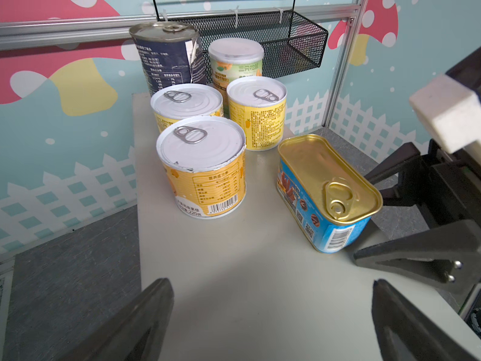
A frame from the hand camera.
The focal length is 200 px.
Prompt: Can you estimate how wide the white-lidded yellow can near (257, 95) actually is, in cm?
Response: 6.7 cm.

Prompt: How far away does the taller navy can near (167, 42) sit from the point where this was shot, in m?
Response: 0.217 m.

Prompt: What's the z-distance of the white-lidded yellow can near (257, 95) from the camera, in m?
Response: 0.246 m.

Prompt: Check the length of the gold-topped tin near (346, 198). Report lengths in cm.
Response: 9.9 cm.

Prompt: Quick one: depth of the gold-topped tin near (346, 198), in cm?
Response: 16.1 cm.

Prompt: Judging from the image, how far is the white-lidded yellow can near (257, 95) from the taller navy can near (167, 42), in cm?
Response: 10.8 cm.

